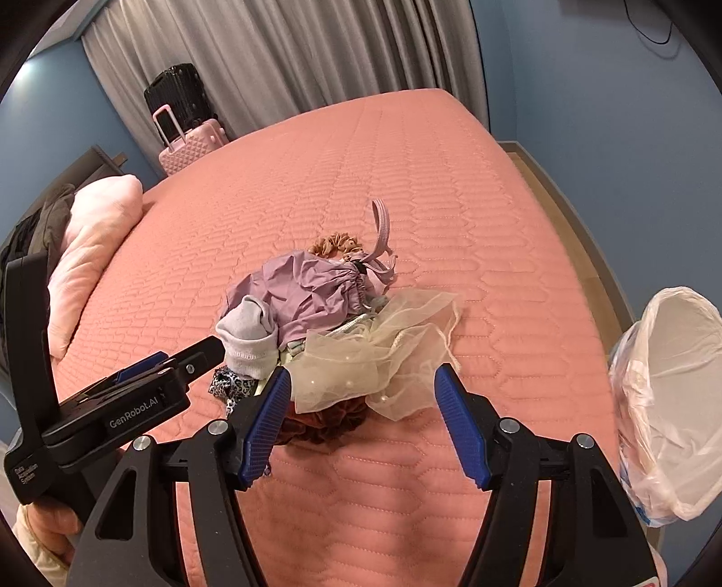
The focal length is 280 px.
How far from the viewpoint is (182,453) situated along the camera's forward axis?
0.203ft

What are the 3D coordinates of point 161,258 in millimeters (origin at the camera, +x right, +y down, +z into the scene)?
(-460, -104, 523)

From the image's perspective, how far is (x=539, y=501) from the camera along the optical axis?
0.435 feet

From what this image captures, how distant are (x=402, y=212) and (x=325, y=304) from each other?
20.3 centimetres

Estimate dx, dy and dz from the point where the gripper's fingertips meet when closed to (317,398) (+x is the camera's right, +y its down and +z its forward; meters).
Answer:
(-0.029, 0.024, 0.042)

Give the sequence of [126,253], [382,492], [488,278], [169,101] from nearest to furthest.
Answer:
1. [382,492]
2. [488,278]
3. [126,253]
4. [169,101]

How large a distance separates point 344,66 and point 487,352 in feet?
5.171

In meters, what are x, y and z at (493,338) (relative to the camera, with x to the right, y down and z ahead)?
(0.113, 0.030, 0.221)

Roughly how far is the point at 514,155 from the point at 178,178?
1.813 m

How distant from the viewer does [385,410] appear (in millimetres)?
182

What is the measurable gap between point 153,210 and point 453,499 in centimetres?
128.5

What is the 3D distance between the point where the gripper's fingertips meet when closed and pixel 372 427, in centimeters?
9.6

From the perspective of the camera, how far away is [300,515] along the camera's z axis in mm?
170

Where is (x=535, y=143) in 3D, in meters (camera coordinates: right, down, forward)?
(0.870, -0.801, 1.034)

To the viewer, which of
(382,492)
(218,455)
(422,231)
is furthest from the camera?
(422,231)

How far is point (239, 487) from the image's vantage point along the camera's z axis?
0.188 feet

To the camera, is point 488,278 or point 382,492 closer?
point 382,492

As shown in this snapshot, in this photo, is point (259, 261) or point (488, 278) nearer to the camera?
point (488, 278)

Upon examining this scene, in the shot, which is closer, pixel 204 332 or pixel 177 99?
pixel 204 332

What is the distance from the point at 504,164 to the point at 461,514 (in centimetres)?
48.1

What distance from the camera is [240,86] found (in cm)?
117.1

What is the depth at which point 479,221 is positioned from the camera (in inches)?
12.20

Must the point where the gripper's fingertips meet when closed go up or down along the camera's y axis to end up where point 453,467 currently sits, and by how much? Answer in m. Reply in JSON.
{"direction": "down", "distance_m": 0.081}

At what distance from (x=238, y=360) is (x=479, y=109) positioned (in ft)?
5.534

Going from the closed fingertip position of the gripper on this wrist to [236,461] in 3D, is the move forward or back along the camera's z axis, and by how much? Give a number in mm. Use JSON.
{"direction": "back", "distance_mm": 68}

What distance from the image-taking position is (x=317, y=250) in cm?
33.6

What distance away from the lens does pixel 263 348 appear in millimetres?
207
